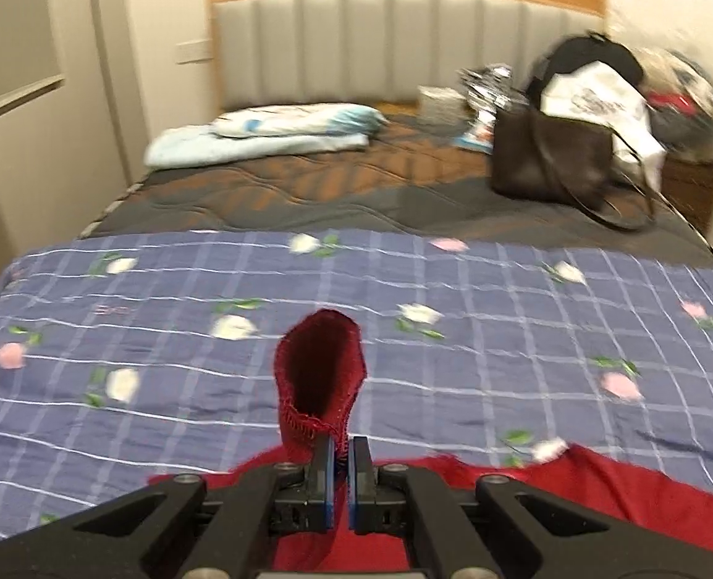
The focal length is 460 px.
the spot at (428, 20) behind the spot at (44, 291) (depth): 79 cm
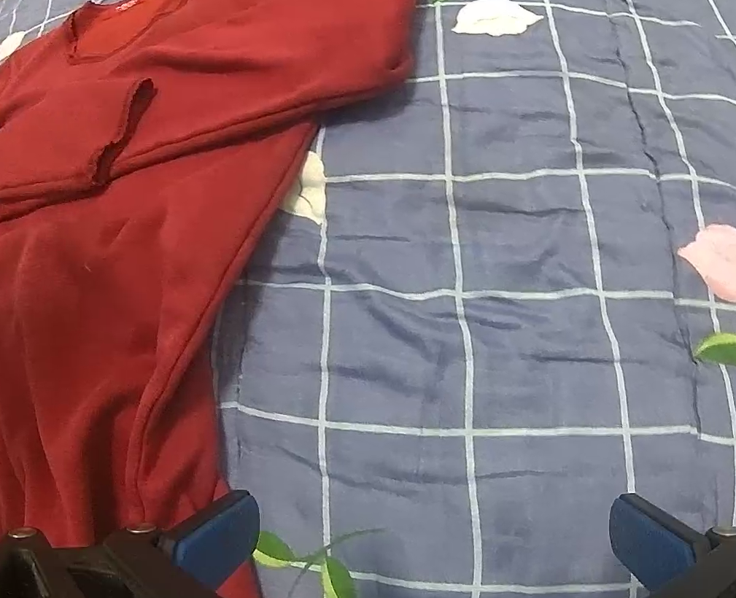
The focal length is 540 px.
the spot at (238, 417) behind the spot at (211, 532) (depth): 16 cm
